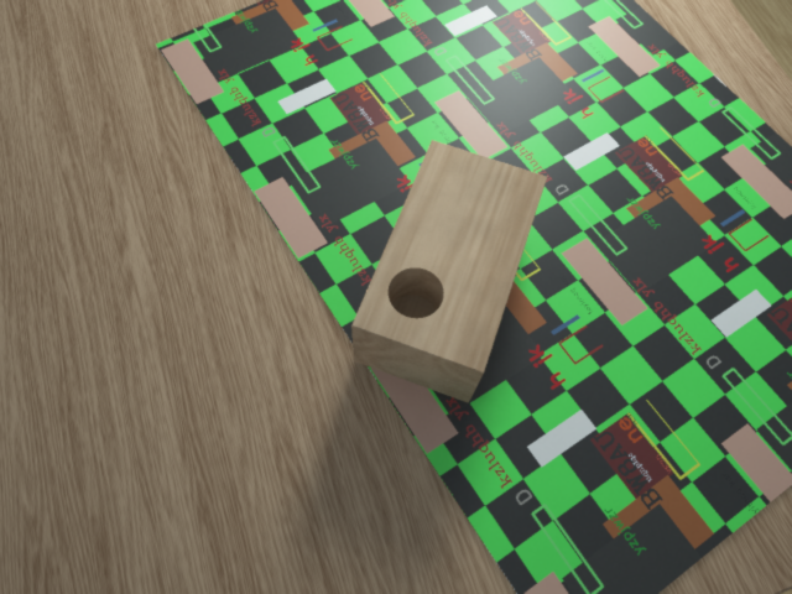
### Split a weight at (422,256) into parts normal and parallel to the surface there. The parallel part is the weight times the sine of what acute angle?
0°

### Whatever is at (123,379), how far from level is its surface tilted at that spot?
0°

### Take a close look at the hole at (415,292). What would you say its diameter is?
37 mm

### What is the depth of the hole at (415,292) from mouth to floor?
43 mm

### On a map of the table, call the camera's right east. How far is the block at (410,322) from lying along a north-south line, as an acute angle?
16°

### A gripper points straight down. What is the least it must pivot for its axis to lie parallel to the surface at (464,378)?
0°

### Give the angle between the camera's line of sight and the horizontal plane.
65°

